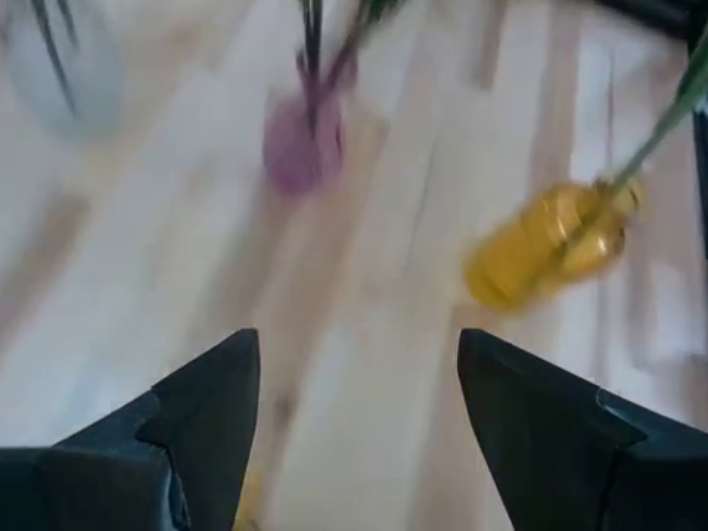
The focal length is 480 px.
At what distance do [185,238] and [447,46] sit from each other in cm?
33.7

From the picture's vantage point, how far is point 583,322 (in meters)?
0.41

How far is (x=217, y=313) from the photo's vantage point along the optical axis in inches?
12.56

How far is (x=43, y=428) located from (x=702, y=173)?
0.63m

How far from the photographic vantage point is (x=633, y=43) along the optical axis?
1.926ft

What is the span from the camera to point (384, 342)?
346 millimetres

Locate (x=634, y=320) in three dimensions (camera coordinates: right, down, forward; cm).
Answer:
(23.6, 4.7, 42.1)

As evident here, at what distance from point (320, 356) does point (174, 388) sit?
10.25 inches

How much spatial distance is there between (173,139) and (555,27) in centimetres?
45.0

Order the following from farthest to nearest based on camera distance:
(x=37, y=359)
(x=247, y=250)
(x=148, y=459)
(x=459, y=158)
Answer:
(x=459, y=158) → (x=247, y=250) → (x=37, y=359) → (x=148, y=459)

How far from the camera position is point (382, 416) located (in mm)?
325

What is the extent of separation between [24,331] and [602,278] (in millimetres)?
446

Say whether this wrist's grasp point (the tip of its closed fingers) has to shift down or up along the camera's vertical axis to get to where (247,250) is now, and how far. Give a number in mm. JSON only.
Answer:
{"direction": "up", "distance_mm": 31}

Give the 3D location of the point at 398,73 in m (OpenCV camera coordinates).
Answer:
(0.041, -0.183, 0.459)

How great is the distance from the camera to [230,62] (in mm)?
407

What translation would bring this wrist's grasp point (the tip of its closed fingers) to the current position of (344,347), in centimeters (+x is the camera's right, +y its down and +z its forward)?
(-0.9, 3.7, 22.6)

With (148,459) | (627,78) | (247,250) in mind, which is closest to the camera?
(148,459)

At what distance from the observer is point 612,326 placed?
41.2 cm

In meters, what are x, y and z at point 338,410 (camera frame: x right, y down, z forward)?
(-0.011, 0.097, 0.317)

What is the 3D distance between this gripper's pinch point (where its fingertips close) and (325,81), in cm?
21.8

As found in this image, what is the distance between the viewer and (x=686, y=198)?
503mm

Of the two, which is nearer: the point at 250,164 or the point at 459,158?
the point at 250,164

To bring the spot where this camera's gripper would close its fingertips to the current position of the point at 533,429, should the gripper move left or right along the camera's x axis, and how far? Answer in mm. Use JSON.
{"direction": "right", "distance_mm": 27}

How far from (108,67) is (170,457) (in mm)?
334

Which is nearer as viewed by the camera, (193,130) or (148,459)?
(148,459)

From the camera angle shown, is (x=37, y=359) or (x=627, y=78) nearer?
(x=37, y=359)

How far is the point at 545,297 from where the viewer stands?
13.82 inches
